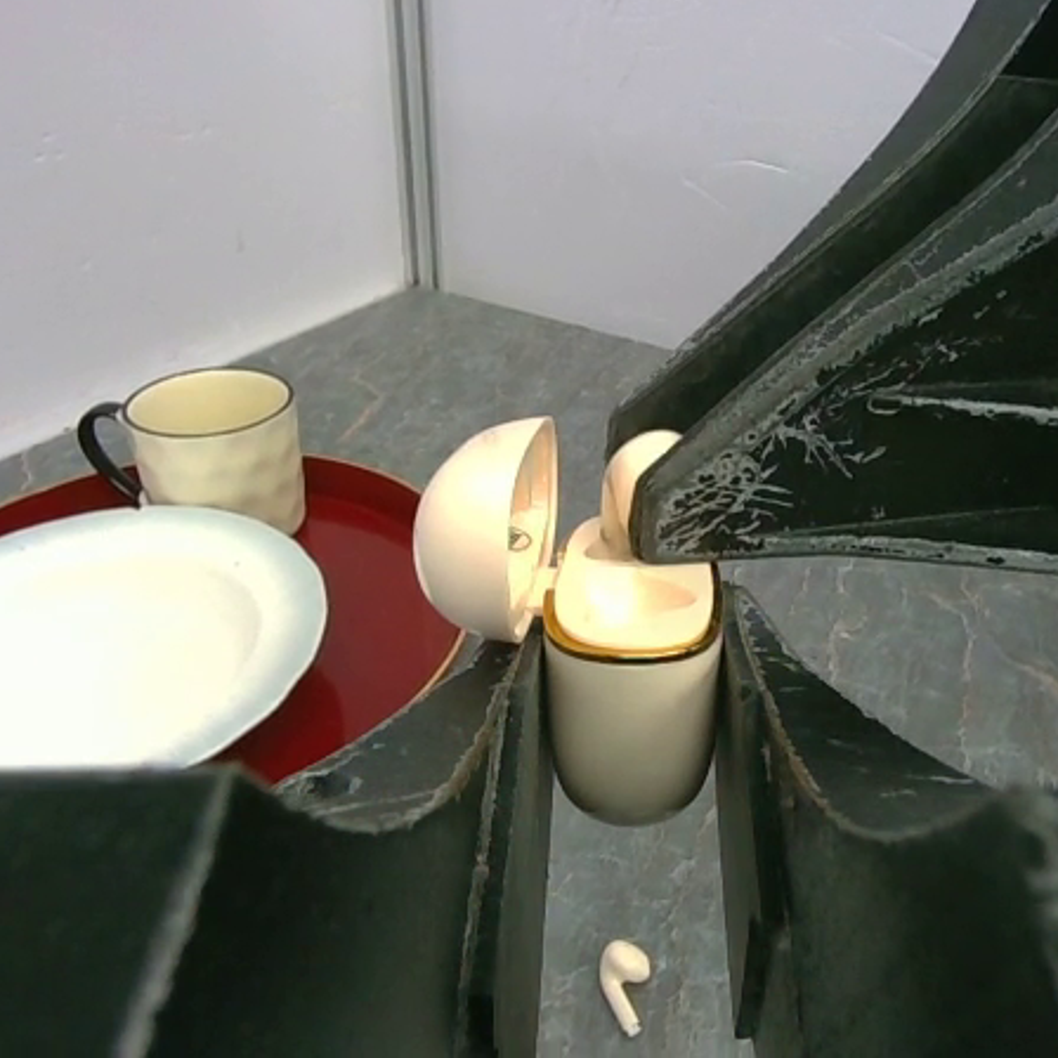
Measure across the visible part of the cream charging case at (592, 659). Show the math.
Actual span ≈ 5.5 cm
Endpoints: (521, 421), (642, 823)
Span in the image = sqrt((642 - 521)^2 + (823 - 421)^2) = 420 px
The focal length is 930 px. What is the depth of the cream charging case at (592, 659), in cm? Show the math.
Distance from the camera = focal length * actual span / span in the image = 930 * 5.5 / 420 = 12.2 cm
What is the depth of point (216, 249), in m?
0.76
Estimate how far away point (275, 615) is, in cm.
44.3
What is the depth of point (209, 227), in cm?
75.0
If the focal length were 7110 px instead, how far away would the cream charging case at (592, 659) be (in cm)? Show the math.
Distance from the camera = focal length * actual span / span in the image = 7110 * 5.5 / 420 = 93.1 cm
